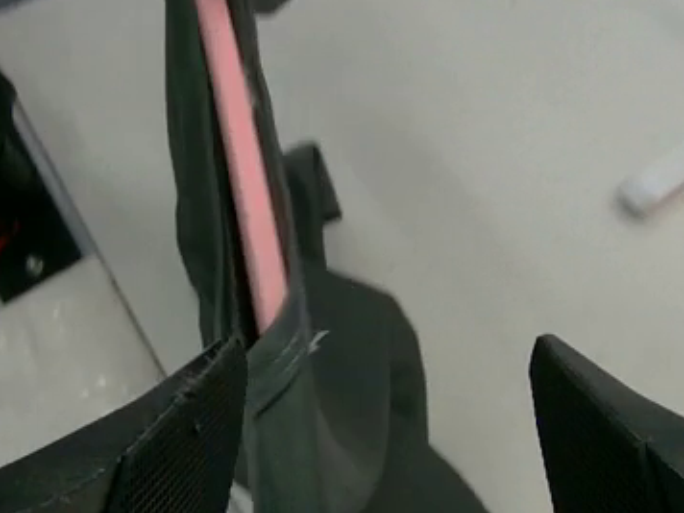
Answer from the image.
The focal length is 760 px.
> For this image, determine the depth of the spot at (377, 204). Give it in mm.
628
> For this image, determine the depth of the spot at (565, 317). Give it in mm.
559
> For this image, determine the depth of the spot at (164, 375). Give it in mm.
571
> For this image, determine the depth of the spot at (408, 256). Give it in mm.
600
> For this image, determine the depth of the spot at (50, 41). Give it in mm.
768
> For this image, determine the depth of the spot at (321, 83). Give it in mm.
702
